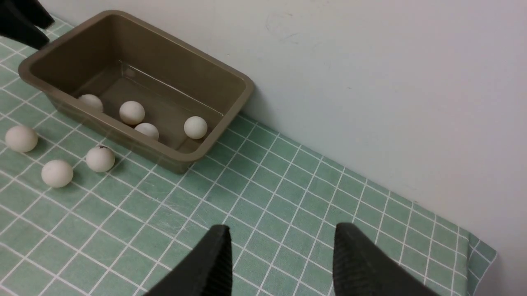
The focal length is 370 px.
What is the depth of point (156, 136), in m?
0.603
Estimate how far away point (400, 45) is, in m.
0.521
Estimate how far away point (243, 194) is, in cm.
62.5
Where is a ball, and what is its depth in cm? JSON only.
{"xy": [21, 135], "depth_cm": 53.6}
